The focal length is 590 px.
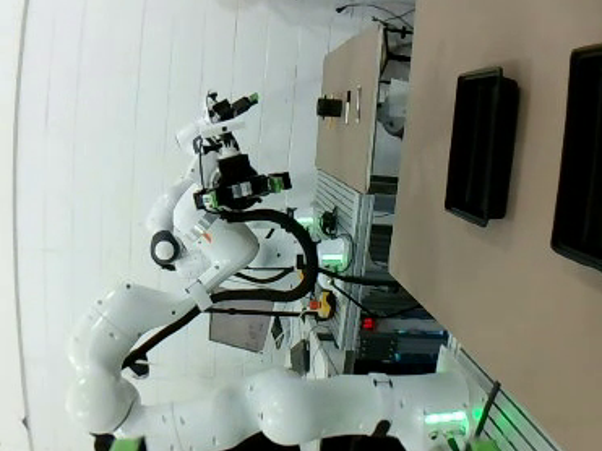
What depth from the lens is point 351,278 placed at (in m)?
2.065

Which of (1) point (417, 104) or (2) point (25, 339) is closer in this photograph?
(1) point (417, 104)

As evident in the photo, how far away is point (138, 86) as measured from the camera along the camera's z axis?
338.1cm

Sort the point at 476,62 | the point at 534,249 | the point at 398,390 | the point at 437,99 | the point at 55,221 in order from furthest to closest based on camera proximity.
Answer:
the point at 55,221
the point at 398,390
the point at 437,99
the point at 476,62
the point at 534,249

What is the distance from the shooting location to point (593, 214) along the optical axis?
19.13 inches

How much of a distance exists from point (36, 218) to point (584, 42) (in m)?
3.449

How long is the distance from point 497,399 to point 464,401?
4.53 inches

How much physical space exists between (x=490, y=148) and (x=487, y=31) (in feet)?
0.658

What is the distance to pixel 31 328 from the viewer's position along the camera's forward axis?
11.273 ft

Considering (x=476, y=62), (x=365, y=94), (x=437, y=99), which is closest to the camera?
(x=476, y=62)

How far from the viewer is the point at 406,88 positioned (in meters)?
2.560

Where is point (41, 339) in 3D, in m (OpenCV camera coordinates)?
(-1.686, 0.713, 3.450)

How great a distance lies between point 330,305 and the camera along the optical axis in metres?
2.304

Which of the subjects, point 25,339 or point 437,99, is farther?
point 25,339

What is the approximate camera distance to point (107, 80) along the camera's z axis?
3.345m

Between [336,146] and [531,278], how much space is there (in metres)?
1.954

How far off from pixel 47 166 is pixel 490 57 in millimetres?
3186

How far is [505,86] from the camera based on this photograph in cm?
63.8

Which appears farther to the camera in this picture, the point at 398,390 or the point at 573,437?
the point at 398,390

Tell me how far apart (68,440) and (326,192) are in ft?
8.160

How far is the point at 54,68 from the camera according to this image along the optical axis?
10.772ft

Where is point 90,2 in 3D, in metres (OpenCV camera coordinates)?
(-1.293, -1.409, 3.270)

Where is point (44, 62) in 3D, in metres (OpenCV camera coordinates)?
(-1.573, -1.040, 3.269)
